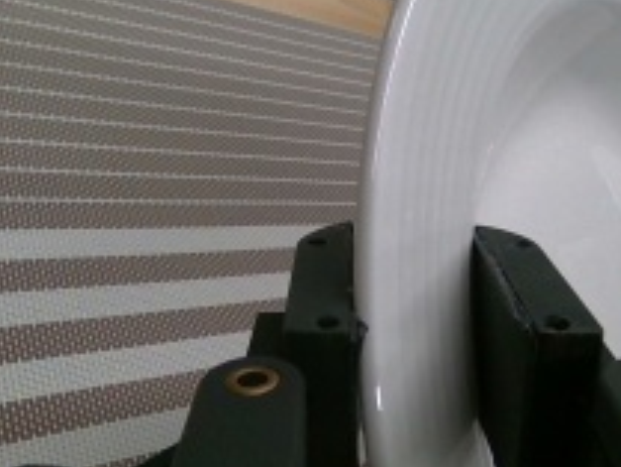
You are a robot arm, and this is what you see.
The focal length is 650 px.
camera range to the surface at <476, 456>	88 mm
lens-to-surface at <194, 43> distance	318 mm
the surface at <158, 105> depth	278 mm
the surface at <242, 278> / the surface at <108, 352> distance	60 mm
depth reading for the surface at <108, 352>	202 mm
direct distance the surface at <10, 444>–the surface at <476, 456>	135 mm
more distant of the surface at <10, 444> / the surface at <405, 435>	The surface at <10, 444>
